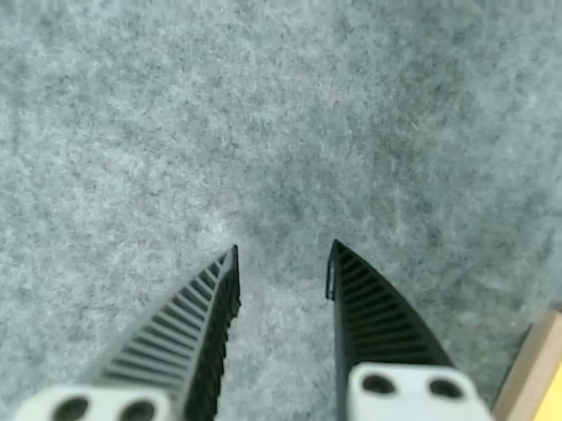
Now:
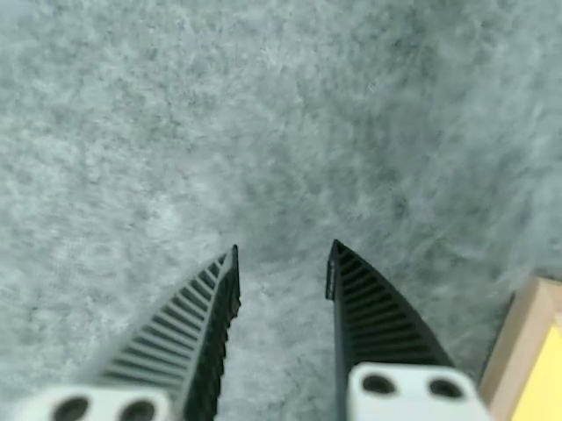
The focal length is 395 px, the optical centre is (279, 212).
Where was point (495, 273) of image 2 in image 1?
[518, 304]
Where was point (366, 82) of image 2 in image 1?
[410, 121]
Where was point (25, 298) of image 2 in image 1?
[78, 298]
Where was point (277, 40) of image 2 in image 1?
[333, 79]
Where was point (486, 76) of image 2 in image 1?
[517, 123]
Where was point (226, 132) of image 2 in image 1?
[280, 157]
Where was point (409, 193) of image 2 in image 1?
[443, 224]
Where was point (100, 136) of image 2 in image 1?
[167, 153]
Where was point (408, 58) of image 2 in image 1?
[449, 102]
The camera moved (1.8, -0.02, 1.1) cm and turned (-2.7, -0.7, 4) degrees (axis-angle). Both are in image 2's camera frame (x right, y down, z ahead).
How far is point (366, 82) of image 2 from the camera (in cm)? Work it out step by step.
In image 1: (410, 121)
Lens distortion: small
With the camera's turn undone = (410, 121) rotated by (2.7, 0.7, -4) degrees = (410, 91)
Parallax in x = 410 - 366 = 44 px
Pixels from centre = 410 - 279 = 131 px
Depth = (focal length · move right - pixels from centre · move ahead) / parallax = (395 · 1.8 - 131 · 1.1) / 44 = (711 - 144.1) / 44 = 566.9 / 44 = 12.9 cm
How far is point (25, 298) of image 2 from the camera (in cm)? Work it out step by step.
In image 1: (78, 298)
Lens distortion: small
With the camera's turn undone = (78, 298) rotated by (2.7, 0.7, -4) degrees = (92, 292)
Parallax in x = 92 - 25 = 67 px
Pixels from centre = 92 - 279 = -187 px
Depth = (focal length · move right - pixels from centre · move ahead) / parallax = (395 · 1.8 - (-187) · 1.1) / 67 = (711 - (-205.7)) / 67 = 916.7 / 67 = 13.7 cm
